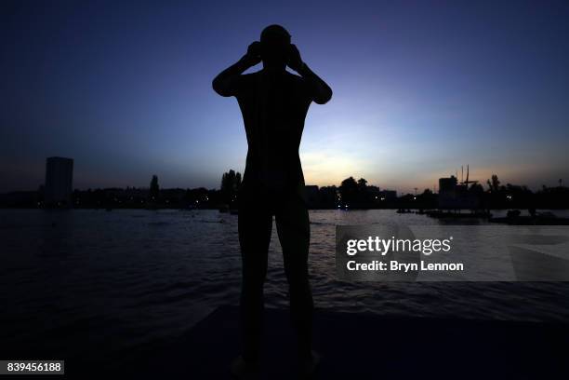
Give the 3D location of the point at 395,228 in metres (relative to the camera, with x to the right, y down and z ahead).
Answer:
(18.23, 6.33, 46.22)

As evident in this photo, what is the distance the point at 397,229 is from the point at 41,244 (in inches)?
1729

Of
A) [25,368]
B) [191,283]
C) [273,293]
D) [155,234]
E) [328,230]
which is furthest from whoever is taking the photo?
[328,230]

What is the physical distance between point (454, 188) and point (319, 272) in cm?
7660

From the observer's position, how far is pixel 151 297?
806 centimetres

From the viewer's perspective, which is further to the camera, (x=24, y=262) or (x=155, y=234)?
(x=155, y=234)

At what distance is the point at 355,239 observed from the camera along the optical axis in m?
29.8

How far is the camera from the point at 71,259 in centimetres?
1642

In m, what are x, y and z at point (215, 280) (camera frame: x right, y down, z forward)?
(-2.58, 3.38, 10.49)

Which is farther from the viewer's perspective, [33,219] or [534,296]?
[33,219]

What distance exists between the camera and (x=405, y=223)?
61.6 meters

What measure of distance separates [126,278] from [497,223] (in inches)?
2309

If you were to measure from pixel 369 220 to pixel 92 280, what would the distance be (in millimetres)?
70590

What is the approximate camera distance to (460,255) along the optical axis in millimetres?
18234

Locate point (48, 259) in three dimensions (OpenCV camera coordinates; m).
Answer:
(-13.89, 4.08, 16.59)

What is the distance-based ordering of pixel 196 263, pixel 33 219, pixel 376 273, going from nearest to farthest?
1. pixel 376 273
2. pixel 196 263
3. pixel 33 219

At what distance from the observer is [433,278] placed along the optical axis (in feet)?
34.4

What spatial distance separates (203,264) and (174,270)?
1.87 metres

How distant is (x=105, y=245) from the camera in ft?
76.1

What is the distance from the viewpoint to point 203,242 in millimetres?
24719

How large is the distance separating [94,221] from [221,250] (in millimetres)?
62534

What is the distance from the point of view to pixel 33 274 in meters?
12.3

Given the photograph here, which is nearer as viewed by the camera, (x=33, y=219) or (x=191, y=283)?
(x=191, y=283)
